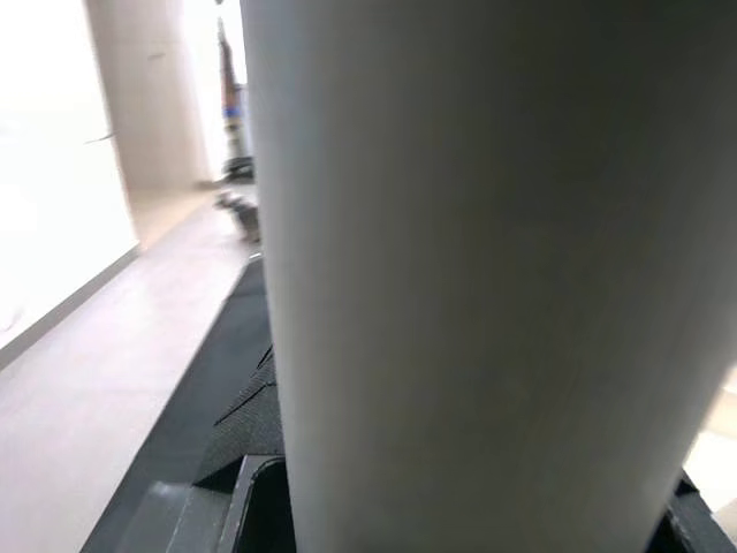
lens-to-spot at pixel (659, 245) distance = 4.3cm
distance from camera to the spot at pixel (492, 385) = 4.9cm
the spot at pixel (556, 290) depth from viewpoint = 4.5cm
